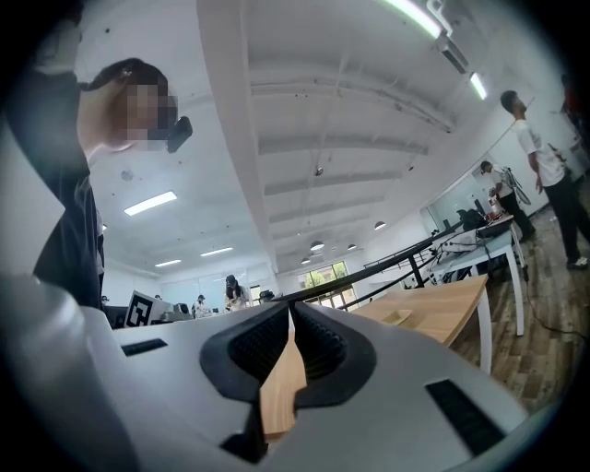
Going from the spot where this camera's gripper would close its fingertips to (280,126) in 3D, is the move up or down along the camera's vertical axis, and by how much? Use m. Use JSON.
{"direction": "up", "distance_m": 2.055}

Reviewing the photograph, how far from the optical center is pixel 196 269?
5.124 m

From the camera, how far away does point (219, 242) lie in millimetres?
5206

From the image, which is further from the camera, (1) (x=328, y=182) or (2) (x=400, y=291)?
(1) (x=328, y=182)

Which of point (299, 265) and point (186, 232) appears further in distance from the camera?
point (299, 265)

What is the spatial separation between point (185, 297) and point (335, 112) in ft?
24.167

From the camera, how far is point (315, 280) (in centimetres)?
695.8

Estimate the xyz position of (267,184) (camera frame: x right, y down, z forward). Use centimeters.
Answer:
(-68.2, -134.4, 361.2)

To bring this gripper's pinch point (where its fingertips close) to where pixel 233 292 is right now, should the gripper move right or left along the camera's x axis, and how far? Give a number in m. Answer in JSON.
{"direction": "left", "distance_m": 1.033}

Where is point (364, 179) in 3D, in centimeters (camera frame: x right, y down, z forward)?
(243.0, -188.4, 426.4)

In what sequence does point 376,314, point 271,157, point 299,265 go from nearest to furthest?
point 376,314 → point 271,157 → point 299,265

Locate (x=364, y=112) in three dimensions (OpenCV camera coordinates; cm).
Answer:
(147.1, -250.8, 213.9)

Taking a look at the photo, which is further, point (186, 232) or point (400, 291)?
point (186, 232)

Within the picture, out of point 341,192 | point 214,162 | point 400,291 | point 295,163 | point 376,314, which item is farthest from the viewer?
point 341,192

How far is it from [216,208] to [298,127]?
3052 millimetres

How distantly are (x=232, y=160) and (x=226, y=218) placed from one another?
11.800 feet

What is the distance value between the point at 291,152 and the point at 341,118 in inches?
50.30

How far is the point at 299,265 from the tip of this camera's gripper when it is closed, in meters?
7.423

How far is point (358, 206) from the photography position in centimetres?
573.1

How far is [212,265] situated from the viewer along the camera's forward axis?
5338 millimetres

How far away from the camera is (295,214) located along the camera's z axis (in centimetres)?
509.6

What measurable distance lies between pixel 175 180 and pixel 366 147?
454.5cm

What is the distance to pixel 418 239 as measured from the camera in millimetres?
4591

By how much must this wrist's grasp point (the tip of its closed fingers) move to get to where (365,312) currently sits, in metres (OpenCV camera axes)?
(0.502, 0.478, 0.715)

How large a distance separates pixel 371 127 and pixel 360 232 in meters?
5.601

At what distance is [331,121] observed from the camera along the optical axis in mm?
2271

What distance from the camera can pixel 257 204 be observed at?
5.999 feet
